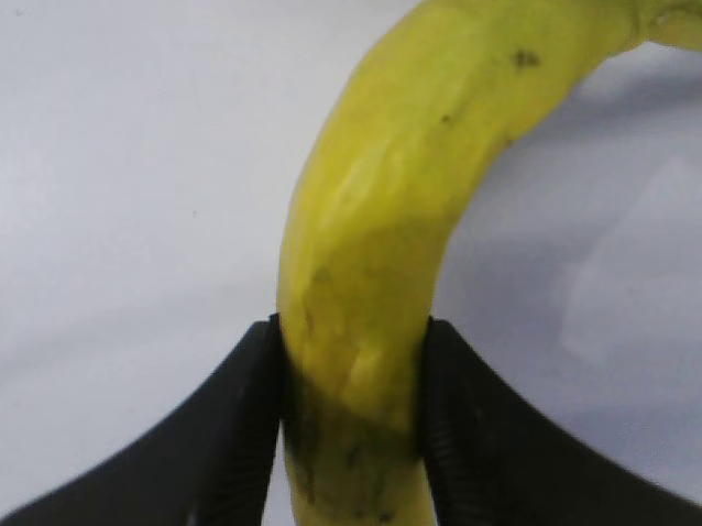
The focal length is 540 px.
Q1. Seen from the camera, which is farther off, the peel located at (x=384, y=219) or pixel (x=423, y=392)?
A1. pixel (x=423, y=392)

Q2. From this vantage point, how far off is pixel (x=644, y=193)?
A2. about 6.9 inches

Q3. Could you work out the distance between the peel located at (x=384, y=219) and pixel (x=364, y=91)?
A3. about 0.9 inches

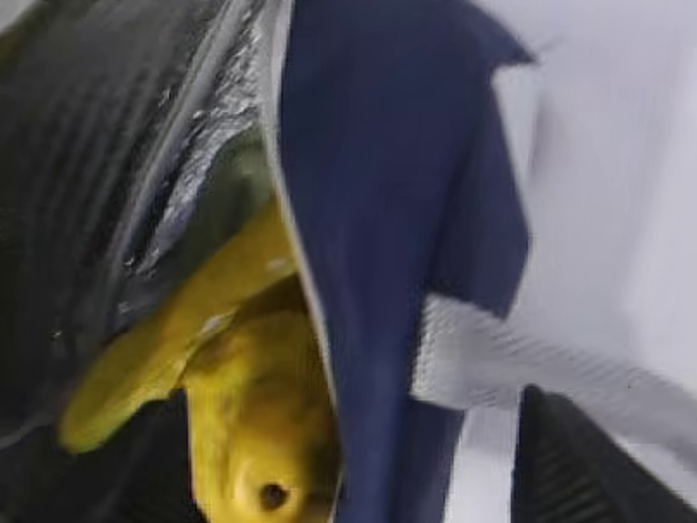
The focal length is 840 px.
Q4. Seen from the camera, which is farther off, pixel (x=270, y=359) or pixel (x=159, y=425)?
A4. pixel (x=270, y=359)

Q5. From this vantage point, how far off is pixel (x=568, y=249)?
A5. about 13.6 inches

Q6. Could you work out the distance between pixel (x=270, y=359) and pixel (x=233, y=375)?
A6. about 0.4 inches

